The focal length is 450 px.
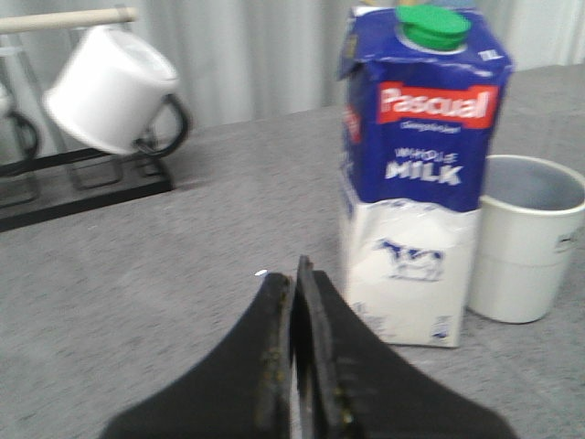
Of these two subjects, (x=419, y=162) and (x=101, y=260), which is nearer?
(x=419, y=162)

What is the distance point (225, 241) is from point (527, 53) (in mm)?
809

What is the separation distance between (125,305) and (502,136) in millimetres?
526

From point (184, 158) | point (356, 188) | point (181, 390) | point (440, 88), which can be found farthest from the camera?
point (184, 158)

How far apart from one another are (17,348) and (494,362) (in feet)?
1.053

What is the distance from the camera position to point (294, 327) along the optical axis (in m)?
0.113

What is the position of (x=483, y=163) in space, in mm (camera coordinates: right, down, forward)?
(99, -19, 235)

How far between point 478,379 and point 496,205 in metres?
0.110

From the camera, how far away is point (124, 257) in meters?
0.395

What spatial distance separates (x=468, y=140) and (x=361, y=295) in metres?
0.120

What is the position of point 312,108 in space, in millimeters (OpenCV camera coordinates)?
(31, -151, 743)

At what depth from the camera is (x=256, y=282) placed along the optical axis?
36.6cm

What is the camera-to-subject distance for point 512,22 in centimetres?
86.2

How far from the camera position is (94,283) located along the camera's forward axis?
365 millimetres

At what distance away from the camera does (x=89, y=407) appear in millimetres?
271

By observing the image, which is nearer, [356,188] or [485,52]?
[485,52]

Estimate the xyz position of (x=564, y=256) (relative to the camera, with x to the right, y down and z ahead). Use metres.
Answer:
(0.179, 0.038, 0.299)

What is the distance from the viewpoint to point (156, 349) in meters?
0.307

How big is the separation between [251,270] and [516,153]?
1.297 ft

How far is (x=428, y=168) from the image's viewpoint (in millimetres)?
238

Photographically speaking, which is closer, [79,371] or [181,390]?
[181,390]

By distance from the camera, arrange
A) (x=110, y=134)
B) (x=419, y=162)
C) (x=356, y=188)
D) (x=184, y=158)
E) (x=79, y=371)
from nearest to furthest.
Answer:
(x=419, y=162), (x=356, y=188), (x=79, y=371), (x=110, y=134), (x=184, y=158)

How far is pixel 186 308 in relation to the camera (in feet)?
1.115
